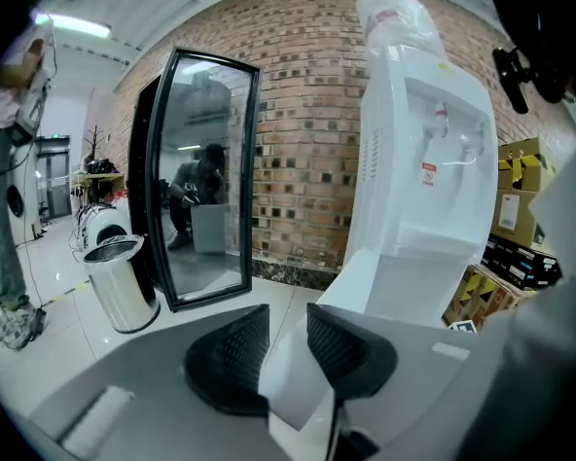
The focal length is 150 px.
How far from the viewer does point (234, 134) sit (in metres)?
0.486

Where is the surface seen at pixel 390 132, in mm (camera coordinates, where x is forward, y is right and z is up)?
(201, 182, 174)

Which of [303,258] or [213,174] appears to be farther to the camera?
[303,258]

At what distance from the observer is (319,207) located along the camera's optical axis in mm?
655

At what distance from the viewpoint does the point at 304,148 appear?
609 mm

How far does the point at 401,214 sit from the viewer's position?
220mm

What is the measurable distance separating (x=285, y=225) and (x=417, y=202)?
56.2cm

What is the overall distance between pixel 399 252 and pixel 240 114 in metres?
0.675

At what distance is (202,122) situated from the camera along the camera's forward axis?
0.406 metres

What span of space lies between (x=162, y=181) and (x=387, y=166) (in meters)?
0.610

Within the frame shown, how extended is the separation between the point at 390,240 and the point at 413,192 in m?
0.104

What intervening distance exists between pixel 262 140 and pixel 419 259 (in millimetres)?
755

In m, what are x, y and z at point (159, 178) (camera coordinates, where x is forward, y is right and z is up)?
(0.366, -0.414, 0.169)

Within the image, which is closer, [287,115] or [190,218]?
[190,218]

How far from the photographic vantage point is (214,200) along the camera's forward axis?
1.700 ft

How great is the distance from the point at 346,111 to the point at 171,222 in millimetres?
830

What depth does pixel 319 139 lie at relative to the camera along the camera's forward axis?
580 mm

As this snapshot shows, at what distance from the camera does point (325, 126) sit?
558 mm

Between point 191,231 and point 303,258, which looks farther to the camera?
point 303,258

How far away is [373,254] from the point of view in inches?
10.16

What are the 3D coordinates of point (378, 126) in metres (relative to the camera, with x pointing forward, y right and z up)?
(0.254, 0.198, 0.229)
